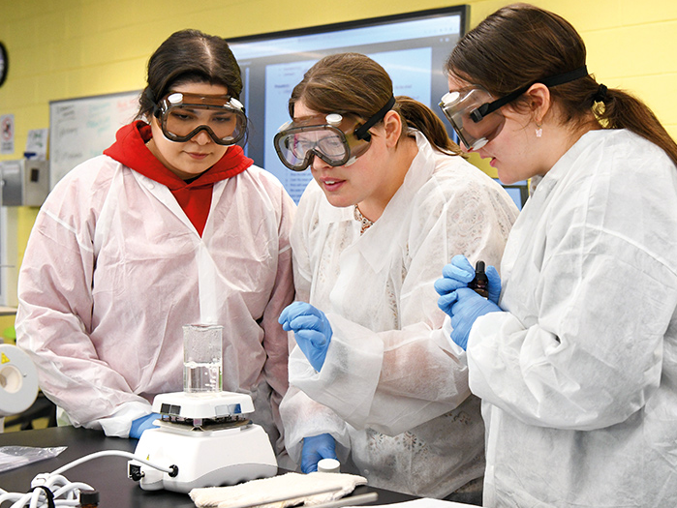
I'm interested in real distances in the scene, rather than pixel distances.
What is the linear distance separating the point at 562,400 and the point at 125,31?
14.2 ft

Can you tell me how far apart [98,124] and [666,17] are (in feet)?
11.5

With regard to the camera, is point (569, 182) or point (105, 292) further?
point (105, 292)

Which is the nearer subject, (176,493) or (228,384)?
(176,493)

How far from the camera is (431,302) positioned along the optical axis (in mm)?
1568

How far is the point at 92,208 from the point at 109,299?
0.23m

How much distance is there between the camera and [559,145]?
4.32 feet

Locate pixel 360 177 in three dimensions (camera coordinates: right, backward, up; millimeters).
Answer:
(49, -1655, 169)

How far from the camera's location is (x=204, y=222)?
6.41ft

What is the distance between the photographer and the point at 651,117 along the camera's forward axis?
1.26 m

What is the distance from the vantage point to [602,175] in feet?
3.77

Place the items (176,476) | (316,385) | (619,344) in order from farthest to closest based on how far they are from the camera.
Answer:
(316,385)
(176,476)
(619,344)

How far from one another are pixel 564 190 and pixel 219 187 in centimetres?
105

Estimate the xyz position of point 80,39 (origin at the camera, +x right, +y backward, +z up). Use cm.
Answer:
(-174, -507, 145)

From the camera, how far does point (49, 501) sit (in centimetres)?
112

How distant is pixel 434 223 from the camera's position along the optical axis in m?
1.62

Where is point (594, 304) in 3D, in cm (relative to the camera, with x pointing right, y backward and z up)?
(37, -108, -7)

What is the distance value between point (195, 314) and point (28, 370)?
3.33ft

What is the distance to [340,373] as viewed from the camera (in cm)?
150

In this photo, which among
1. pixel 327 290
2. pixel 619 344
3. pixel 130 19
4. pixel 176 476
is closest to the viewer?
pixel 619 344

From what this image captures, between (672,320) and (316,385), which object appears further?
(316,385)

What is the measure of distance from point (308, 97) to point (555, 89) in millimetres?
548

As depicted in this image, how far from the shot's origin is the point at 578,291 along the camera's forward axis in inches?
43.4
